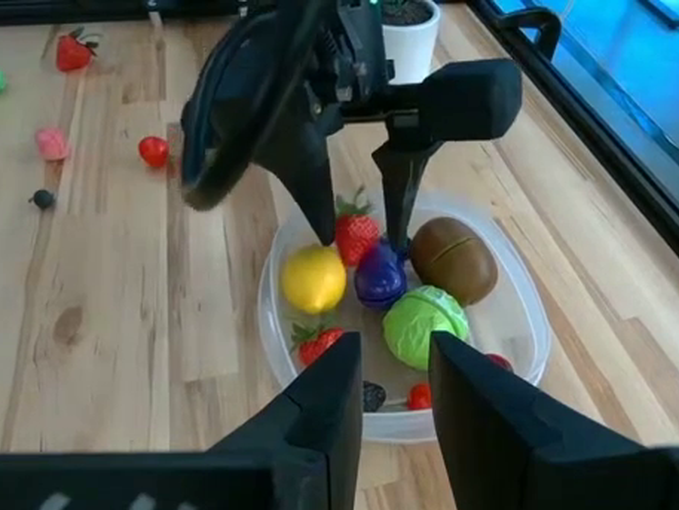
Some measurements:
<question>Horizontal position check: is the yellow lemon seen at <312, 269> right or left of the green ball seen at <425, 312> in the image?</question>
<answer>Left</answer>
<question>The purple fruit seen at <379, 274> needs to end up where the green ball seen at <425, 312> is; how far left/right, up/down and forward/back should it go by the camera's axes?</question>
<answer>1.1 inches to the right; 0.9 inches down; 0.8 inches back</answer>
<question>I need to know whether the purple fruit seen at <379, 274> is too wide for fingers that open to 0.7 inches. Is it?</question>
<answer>Yes</answer>
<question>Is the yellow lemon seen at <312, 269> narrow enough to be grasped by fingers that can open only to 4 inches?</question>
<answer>Yes</answer>
